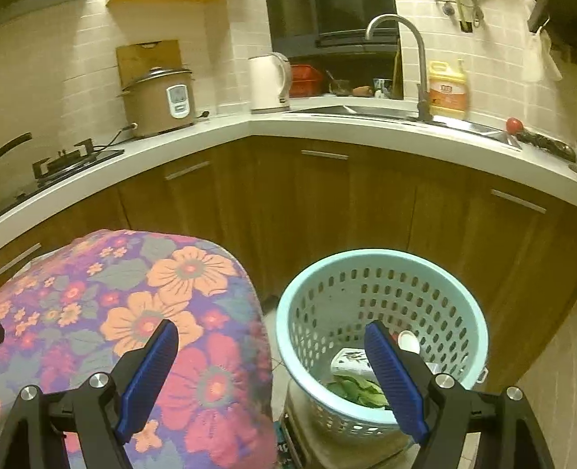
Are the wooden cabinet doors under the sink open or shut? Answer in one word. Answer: Shut
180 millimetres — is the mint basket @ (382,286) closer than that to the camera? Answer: Nope
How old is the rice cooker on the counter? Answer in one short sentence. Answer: The photo can't show how old the rice cooker is.
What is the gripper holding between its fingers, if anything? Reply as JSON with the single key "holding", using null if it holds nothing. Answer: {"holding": null}
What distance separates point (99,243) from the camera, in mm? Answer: 404 millimetres
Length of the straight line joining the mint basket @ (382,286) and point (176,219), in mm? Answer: 560 millimetres
